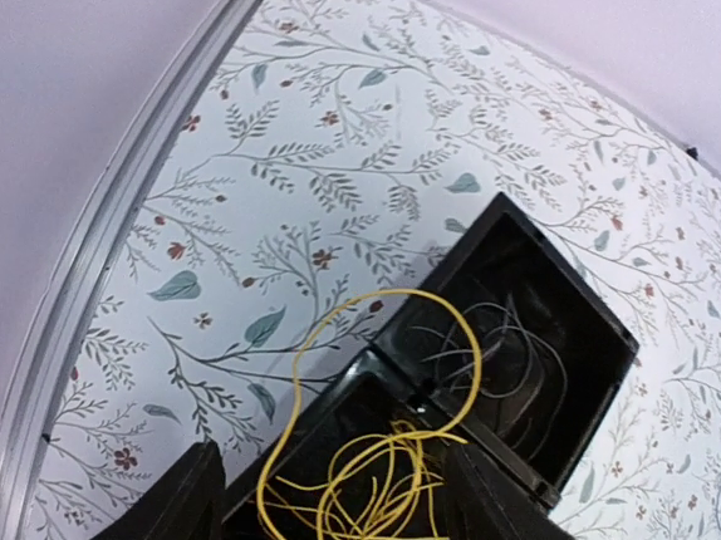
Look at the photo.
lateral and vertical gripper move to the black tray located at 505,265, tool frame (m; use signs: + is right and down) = (0.110, 0.035)
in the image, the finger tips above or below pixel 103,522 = above
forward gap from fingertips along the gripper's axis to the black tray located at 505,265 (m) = 0.167
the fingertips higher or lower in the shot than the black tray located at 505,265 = lower
